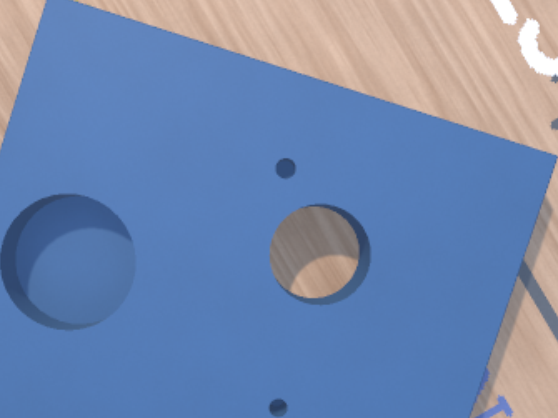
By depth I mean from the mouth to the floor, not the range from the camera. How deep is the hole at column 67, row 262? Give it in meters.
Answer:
About 0.01 meters.
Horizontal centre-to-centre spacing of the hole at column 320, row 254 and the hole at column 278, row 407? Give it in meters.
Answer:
About 0.04 meters.
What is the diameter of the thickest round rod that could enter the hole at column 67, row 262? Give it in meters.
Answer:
About 0.04 meters.
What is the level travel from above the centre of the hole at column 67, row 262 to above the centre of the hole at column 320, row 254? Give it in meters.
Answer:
About 0.06 meters.
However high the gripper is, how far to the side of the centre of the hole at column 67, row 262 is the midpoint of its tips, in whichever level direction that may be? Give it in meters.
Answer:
About 0.06 meters.
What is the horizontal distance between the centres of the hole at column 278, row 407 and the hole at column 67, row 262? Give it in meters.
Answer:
About 0.07 meters.
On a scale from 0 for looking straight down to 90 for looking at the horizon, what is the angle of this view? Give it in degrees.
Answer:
About 4 deg.
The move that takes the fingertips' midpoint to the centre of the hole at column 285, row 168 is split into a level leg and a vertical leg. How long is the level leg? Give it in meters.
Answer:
About 0.08 meters.
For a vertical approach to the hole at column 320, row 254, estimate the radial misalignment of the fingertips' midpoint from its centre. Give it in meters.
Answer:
About 0.06 meters.
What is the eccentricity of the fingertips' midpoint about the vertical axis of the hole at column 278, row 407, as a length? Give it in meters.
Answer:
About 0.02 meters.
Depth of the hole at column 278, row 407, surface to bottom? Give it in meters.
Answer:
About 0.01 meters.
